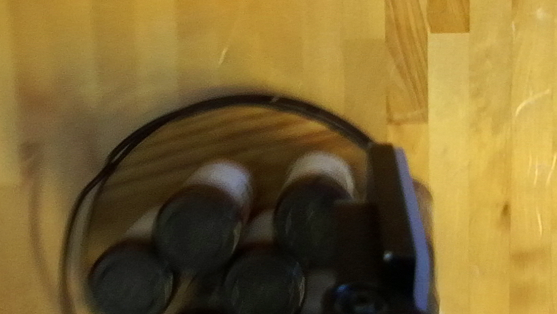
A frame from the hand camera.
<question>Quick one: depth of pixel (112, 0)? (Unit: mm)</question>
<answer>476mm</answer>
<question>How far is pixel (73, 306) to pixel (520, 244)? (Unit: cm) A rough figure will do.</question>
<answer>32cm</answer>
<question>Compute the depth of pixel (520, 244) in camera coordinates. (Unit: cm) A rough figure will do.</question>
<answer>49cm</answer>
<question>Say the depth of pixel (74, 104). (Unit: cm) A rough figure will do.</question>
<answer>49cm</answer>
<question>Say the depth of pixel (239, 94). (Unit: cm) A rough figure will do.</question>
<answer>48cm</answer>
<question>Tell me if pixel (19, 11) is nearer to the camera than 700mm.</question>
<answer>yes</answer>
